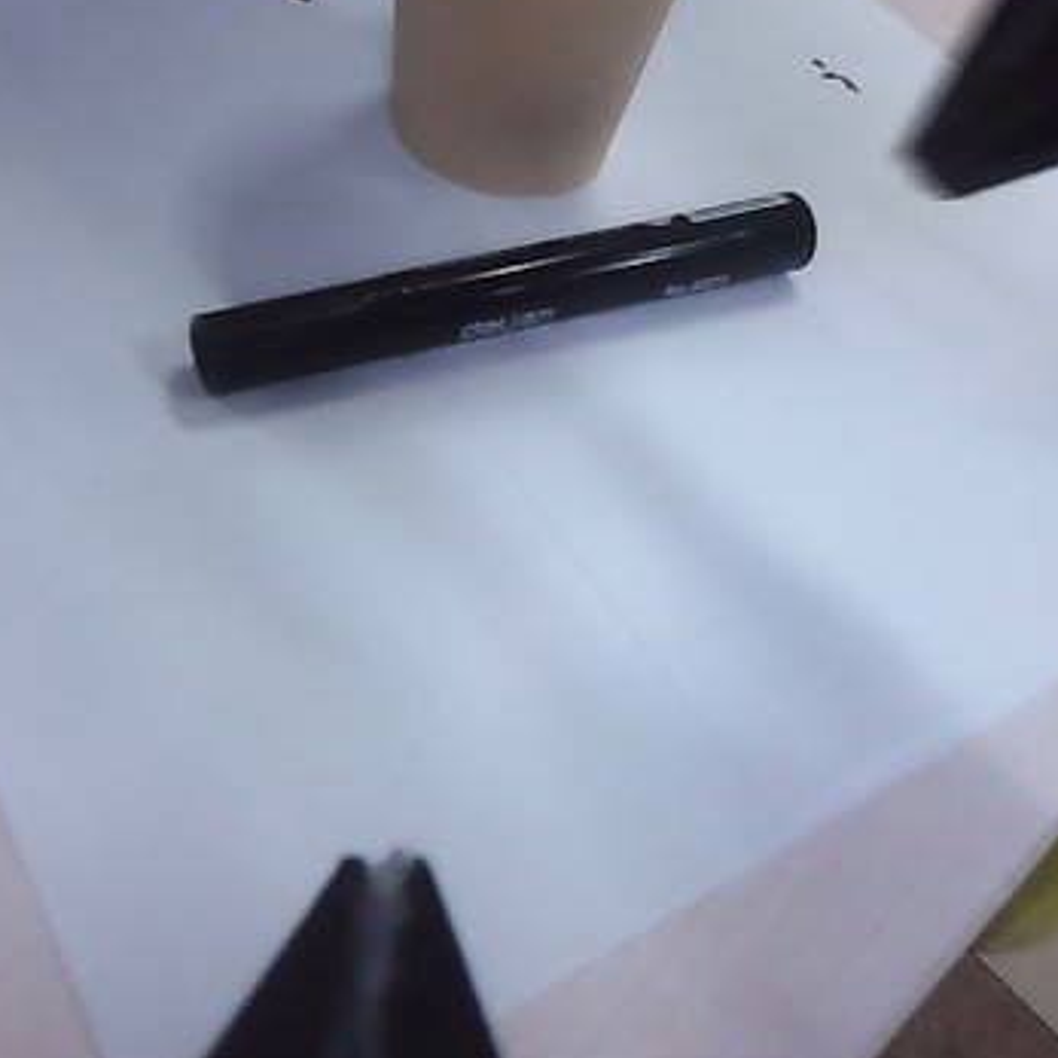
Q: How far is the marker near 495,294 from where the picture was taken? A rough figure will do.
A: Approx. 27 centimetres
